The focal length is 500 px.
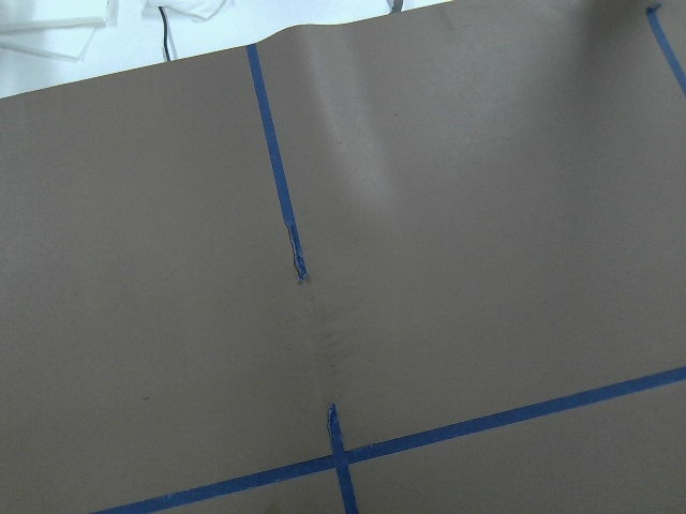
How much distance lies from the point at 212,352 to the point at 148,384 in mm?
57

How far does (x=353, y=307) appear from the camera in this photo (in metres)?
0.423

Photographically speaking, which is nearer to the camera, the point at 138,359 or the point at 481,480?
the point at 481,480

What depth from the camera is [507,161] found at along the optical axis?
0.458 m

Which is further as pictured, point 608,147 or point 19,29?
point 19,29

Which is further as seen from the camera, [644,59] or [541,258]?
[644,59]

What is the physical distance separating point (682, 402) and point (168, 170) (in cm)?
47.9

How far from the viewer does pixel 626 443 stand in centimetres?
38.4

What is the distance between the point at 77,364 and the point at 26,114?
25.9 centimetres

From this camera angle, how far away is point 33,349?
42.0cm

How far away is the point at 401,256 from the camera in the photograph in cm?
43.5

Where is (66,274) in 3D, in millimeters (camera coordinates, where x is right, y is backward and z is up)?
(-244, -439, -13)

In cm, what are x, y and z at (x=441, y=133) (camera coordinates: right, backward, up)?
(9.2, -46.9, 11.9)

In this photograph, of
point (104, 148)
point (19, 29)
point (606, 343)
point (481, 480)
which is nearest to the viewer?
point (481, 480)

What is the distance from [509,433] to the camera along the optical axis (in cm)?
38.9

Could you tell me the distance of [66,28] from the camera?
62.7 centimetres

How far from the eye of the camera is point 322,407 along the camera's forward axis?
1.311 ft

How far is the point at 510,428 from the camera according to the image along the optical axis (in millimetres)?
390

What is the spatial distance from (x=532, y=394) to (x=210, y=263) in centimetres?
28.9

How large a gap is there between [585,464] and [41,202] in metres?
0.516

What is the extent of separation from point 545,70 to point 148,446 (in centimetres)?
49.2

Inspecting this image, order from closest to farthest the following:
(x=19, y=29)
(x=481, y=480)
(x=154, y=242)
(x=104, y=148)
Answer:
(x=481, y=480) < (x=154, y=242) < (x=104, y=148) < (x=19, y=29)

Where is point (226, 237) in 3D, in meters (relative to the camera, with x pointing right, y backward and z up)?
(-0.104, -0.445, 0.020)
